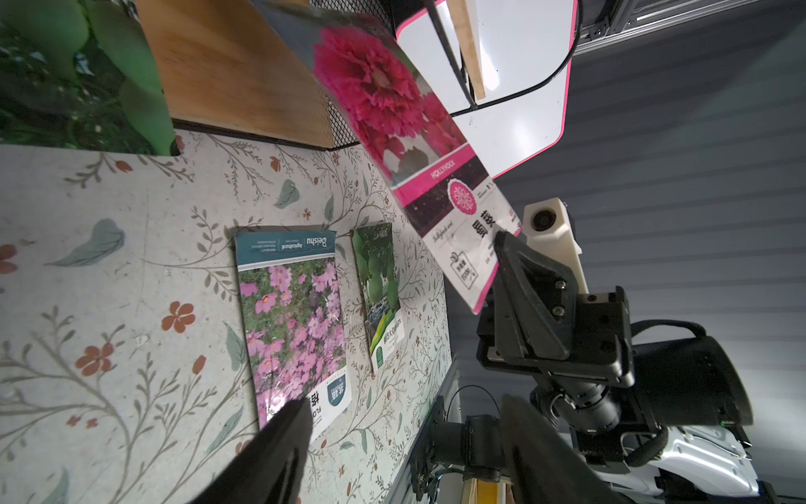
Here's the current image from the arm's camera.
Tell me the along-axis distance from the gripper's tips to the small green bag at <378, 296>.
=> About 10.0 inches.
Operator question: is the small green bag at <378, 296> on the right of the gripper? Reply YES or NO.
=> NO.
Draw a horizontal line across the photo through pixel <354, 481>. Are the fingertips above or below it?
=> Above.
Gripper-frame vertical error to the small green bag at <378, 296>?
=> 5.3 inches down.
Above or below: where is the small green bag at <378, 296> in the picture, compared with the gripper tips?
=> Above.
